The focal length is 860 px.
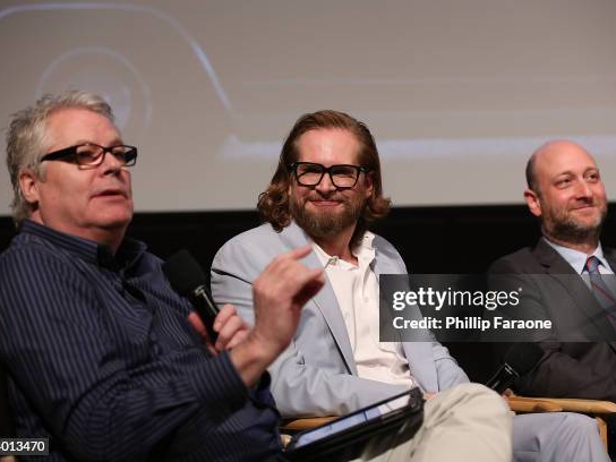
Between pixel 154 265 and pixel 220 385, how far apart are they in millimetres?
674

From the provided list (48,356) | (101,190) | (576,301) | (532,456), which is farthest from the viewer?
(576,301)

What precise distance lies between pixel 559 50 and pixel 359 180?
1.73 metres

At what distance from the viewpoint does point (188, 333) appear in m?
2.03

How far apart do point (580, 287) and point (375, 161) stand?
940mm

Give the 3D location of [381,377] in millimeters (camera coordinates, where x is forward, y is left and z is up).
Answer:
(2795, -238, -478)

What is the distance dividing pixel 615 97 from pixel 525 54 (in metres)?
0.48

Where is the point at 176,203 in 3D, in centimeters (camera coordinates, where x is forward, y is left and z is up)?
(412, 63, 13)

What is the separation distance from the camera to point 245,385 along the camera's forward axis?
5.20ft

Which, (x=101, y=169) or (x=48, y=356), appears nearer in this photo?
(x=48, y=356)

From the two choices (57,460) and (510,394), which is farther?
(510,394)

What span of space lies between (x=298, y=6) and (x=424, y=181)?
1.04m

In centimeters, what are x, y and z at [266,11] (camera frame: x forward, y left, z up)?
(413, 20, 105)

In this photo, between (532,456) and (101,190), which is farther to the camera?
(532,456)

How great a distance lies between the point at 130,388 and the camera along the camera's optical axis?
5.33ft

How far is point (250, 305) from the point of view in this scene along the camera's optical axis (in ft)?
8.94

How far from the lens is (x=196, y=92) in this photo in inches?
162

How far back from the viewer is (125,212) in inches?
77.0

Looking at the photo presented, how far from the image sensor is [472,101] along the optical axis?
4160mm

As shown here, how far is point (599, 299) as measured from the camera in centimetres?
327

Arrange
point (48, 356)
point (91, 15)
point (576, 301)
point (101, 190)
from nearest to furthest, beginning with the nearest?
1. point (48, 356)
2. point (101, 190)
3. point (576, 301)
4. point (91, 15)

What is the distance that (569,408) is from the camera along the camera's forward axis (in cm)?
266

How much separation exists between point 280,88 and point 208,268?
3.07ft
